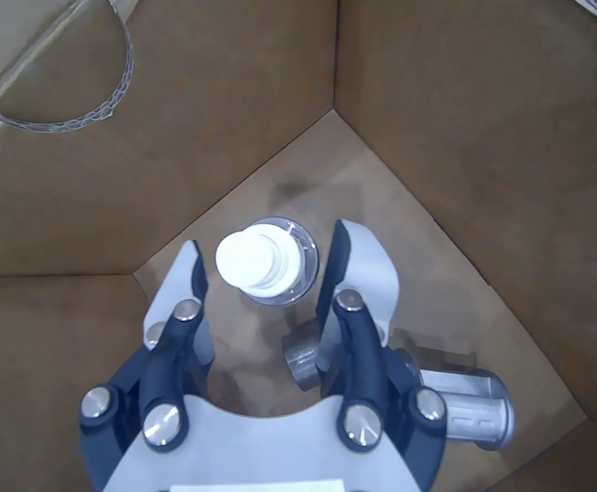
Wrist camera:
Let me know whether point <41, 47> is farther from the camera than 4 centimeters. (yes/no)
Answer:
yes
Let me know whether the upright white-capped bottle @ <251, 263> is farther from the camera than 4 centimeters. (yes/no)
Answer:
yes
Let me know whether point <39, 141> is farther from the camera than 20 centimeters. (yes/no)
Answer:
no
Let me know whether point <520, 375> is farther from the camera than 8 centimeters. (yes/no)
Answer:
yes
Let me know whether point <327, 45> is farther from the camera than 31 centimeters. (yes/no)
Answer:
no
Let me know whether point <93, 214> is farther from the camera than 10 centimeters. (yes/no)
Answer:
yes
